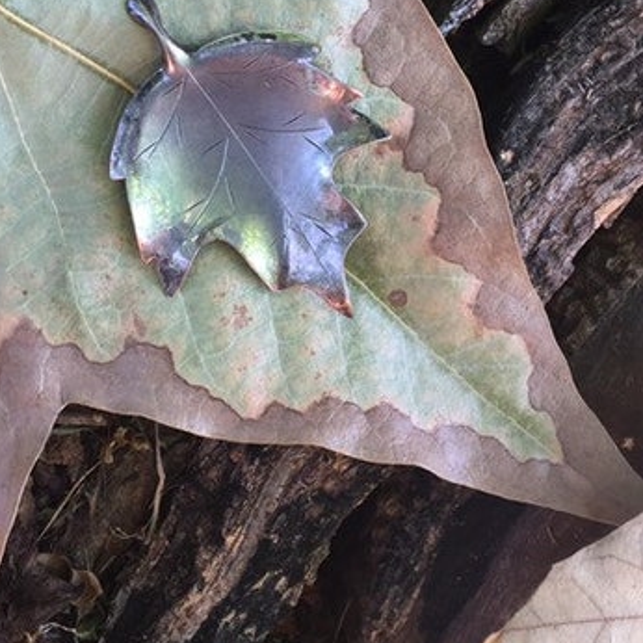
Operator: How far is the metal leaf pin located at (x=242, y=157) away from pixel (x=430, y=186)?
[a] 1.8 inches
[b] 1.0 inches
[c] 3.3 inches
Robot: b
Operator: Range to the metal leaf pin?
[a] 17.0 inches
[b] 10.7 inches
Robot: b
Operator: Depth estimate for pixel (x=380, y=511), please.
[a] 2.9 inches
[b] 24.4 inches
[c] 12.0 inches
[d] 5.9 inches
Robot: c
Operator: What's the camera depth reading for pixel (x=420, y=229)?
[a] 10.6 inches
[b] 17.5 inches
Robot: a
